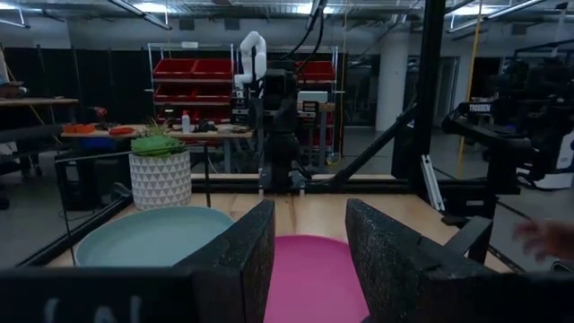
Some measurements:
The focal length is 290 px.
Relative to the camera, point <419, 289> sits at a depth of 6.0 cm.
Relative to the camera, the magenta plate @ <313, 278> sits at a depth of 29.0 cm.
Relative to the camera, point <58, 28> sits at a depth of 432.6 cm.
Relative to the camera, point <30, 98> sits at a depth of 333.8 cm.
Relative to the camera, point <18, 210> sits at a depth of 275.8 cm.
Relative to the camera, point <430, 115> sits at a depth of 72.4 cm.
